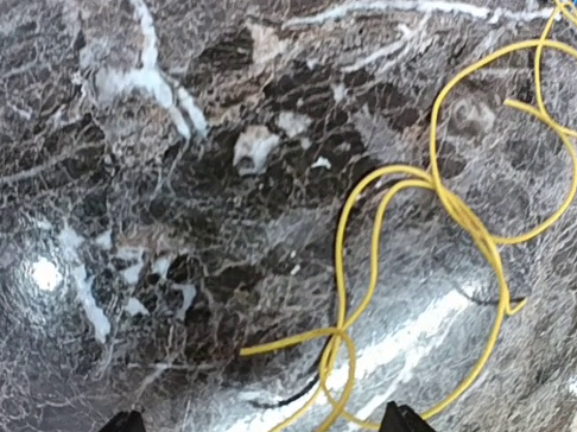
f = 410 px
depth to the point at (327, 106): 13.3 cm
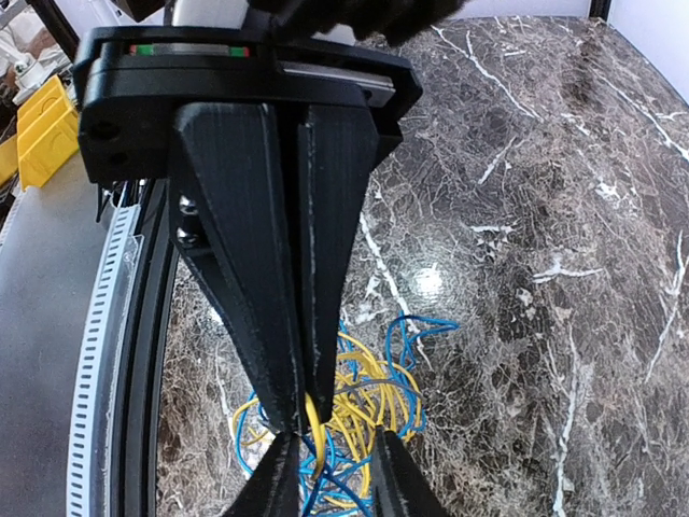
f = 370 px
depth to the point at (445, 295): 29.3 cm
